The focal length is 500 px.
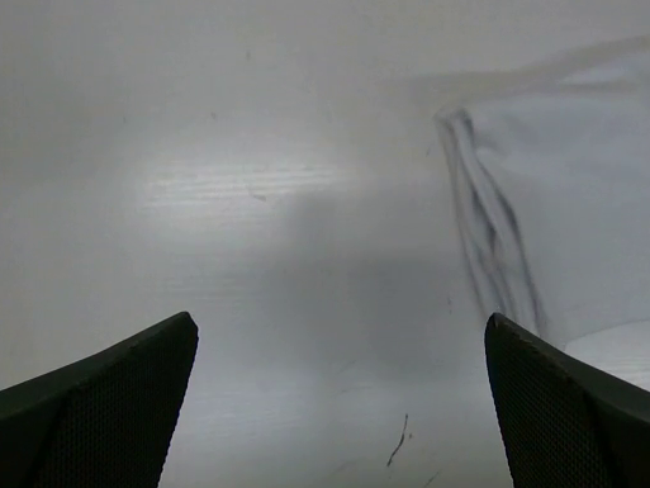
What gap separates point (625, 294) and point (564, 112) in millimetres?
137

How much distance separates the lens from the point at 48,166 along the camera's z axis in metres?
0.322

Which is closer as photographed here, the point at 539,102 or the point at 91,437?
the point at 91,437

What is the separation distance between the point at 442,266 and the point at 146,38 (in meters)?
0.239

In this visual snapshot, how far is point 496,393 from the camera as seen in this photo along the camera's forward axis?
12.9cm

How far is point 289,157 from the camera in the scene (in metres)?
0.327

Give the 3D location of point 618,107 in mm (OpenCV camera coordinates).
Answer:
(202, -94, 330)

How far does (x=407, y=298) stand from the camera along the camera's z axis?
13.24 inches

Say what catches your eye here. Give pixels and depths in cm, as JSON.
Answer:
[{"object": "clothing", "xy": [586, 195], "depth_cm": 33.4}]

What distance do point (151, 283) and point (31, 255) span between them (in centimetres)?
7.6

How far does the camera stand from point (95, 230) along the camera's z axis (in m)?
0.326

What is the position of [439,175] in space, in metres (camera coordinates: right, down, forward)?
(0.077, -0.046, 0.331)

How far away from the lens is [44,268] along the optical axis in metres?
0.326

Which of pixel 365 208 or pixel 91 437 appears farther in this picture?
pixel 365 208

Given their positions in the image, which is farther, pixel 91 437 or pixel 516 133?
pixel 516 133

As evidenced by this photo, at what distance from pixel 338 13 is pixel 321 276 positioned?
17.0 cm

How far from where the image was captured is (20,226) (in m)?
0.324

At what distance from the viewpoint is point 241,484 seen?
341mm
